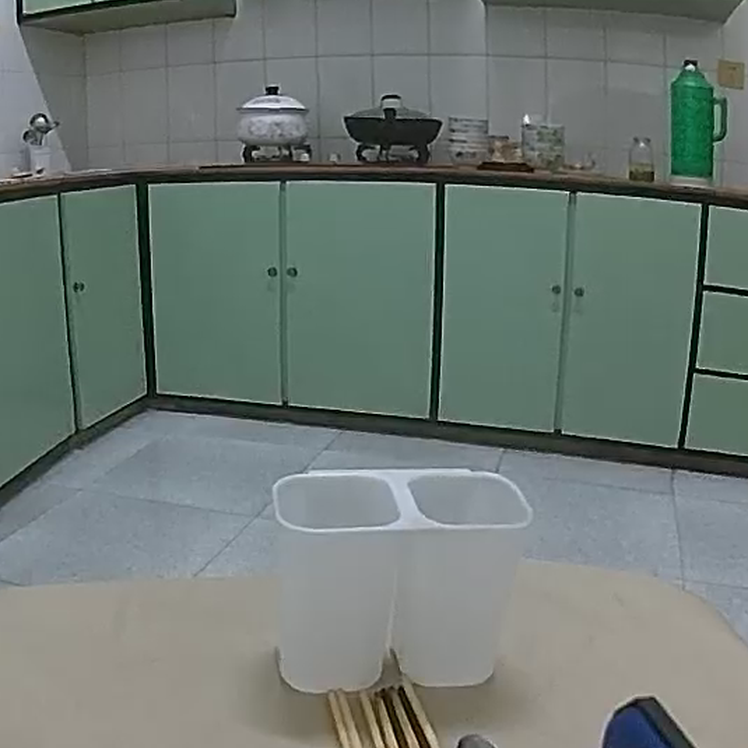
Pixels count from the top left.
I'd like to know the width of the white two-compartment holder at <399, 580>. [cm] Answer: Around 14.2 cm, I'd say.
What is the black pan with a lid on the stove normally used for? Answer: Cooking food.
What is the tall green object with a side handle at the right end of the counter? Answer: It is a thermos flask.
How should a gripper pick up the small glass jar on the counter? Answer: Gently, by its sides, keeping it upright.
